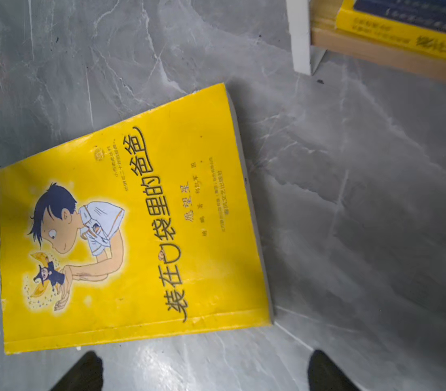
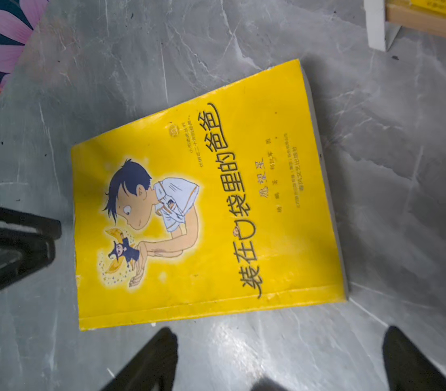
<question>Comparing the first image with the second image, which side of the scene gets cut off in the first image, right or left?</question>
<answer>left</answer>
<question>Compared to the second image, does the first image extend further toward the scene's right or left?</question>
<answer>right</answer>
